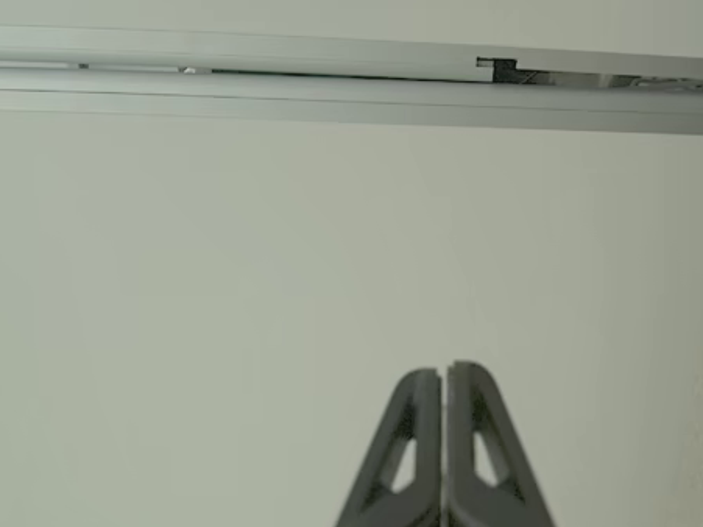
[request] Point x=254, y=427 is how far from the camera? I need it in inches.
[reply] 33.7 inches
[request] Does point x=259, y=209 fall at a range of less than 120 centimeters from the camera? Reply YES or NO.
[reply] YES
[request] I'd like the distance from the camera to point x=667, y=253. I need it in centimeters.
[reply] 71.2 centimeters
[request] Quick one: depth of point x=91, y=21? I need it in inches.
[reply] 27.9 inches
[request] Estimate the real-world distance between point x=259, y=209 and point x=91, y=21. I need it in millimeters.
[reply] 214 millimeters
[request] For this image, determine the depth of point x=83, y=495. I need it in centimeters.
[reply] 91.7 centimeters
